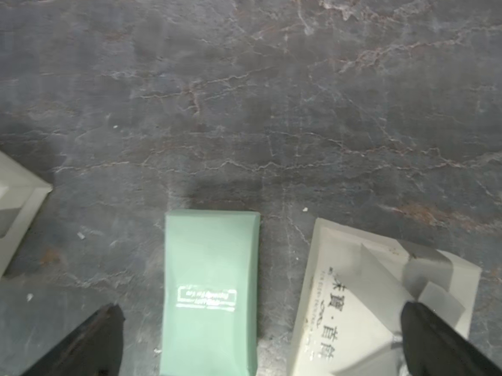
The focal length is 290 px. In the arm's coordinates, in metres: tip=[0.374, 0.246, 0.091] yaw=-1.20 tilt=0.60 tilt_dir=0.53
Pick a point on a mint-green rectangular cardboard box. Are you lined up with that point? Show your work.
Mint-green rectangular cardboard box: pixel (210, 295)
Where the gripper would land if lowered vertically: (280, 261)
Offset right in the picture ≈ -0.034 m
Offset up in the picture ≈ -0.011 m
Picture right, in the arm's axes = (cos(yaw), sin(yaw)) = (cos(-1.20), sin(-1.20)) = (0.362, -0.932)
Picture up, in the arm's axes = (-sin(yaw), cos(yaw)) = (0.932, 0.362)
Move = offset right × picture right + offset up × picture up = -0.034 × (0.362, -0.932) + (-0.011) × (0.932, 0.362) = (-0.023, 0.028) m
New position = tip + move = (0.374, 0.246) + (-0.023, 0.028) = (0.351, 0.274) m
Distance to move = √((-0.023)² + 0.028²) = 0.036 m
Lined up (within 0.02 m)? 0.036 ≥ 0.02, so no
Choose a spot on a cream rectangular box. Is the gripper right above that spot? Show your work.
Cream rectangular box: pixel (333, 299)
Where the gripper would land if lowered vertically: (280, 261)
Offset right in the picture ≈ 0.027 m
Offset up in the picture ≈ -0.007 m
Picture right, in the arm's axes = (cos(yaw), sin(yaw)) = (cos(-1.20), sin(-1.20)) = (0.362, -0.932)
Picture up, in the arm's axes = (-sin(yaw), cos(yaw)) = (0.932, 0.362)
Move = offset right × picture right + offset up × picture up = 0.027 × (0.362, -0.932) + (-0.007) × (0.932, 0.362) = (0.003, -0.028) m
New position = tip + move = (0.374, 0.246) + (0.003, -0.028) = (0.377, 0.218) m
Distance to move = √(0.003² + (-0.028)²) = 0.028 m
Lined up (within 0.02 m)? 0.028 ≥ 0.02, so no
